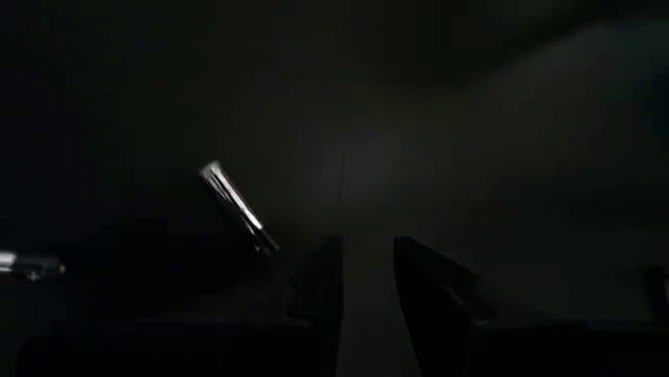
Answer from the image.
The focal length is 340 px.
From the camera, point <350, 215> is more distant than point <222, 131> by 0.9 inches.
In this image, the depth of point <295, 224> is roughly 6.0 inches.
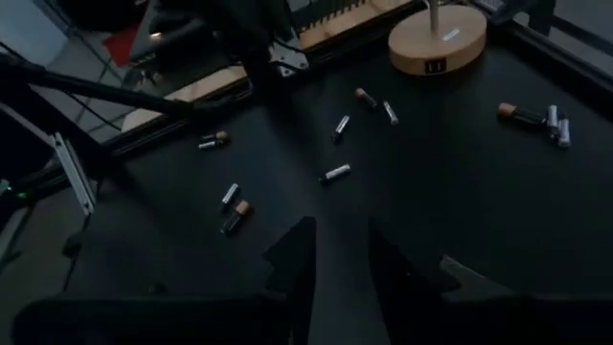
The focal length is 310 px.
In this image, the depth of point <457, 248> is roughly 11.7 inches.
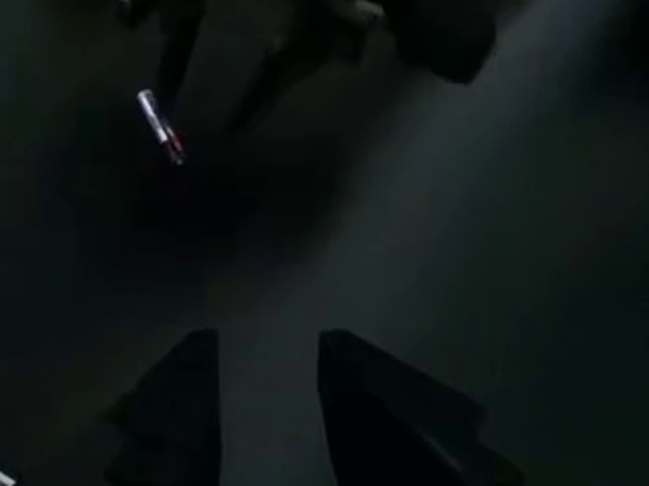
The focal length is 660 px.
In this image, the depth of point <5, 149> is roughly 11.5 inches.
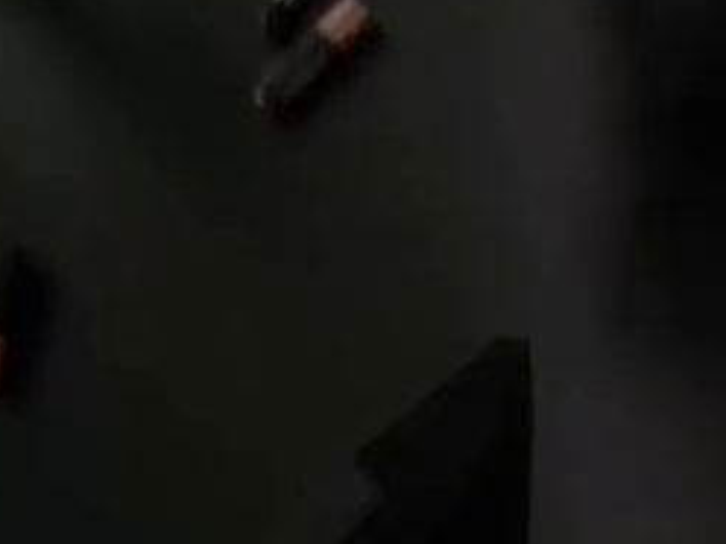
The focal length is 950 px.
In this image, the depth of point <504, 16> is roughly 12.6 inches.
